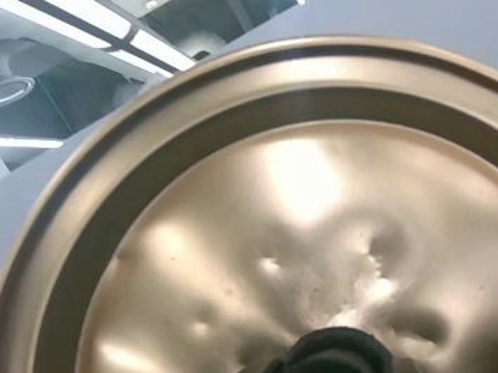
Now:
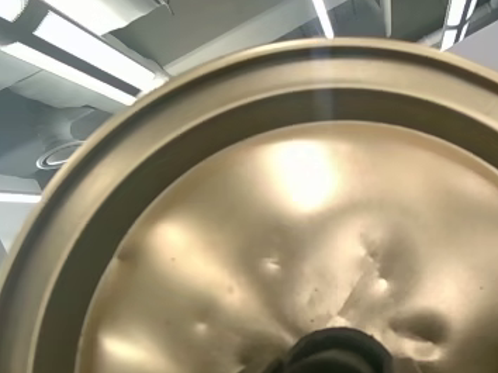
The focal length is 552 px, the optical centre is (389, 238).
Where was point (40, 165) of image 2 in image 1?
out of view
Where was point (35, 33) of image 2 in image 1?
out of view
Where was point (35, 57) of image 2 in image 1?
out of view
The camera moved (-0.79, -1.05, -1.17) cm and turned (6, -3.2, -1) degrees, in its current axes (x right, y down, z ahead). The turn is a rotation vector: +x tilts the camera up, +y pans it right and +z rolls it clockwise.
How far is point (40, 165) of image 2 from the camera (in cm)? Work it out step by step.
Same point in image 1: out of view, so can't triangulate
Depth by eye ≈ 150.9 cm
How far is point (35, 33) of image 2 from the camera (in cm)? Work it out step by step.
Same point in image 1: out of view, so can't triangulate
Depth by eye ≈ 102.2 cm
